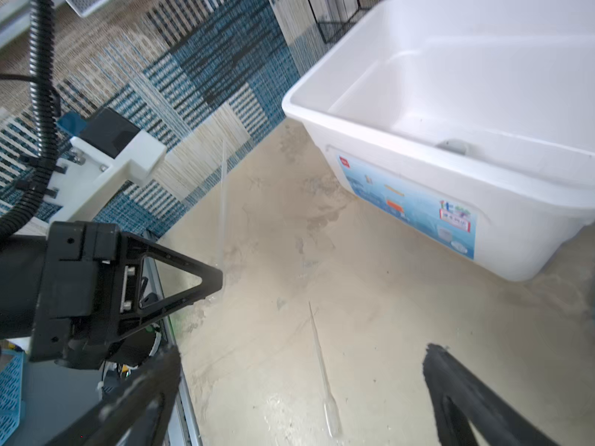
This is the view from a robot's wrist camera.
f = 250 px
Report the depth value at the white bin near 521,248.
It's roughly 19.5 cm from the lens.

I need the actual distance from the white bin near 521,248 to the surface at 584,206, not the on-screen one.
I'd say 8.4 cm.

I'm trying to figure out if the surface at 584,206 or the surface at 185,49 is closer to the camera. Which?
The surface at 584,206 is closer to the camera.

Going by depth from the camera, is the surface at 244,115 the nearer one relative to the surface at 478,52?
nope

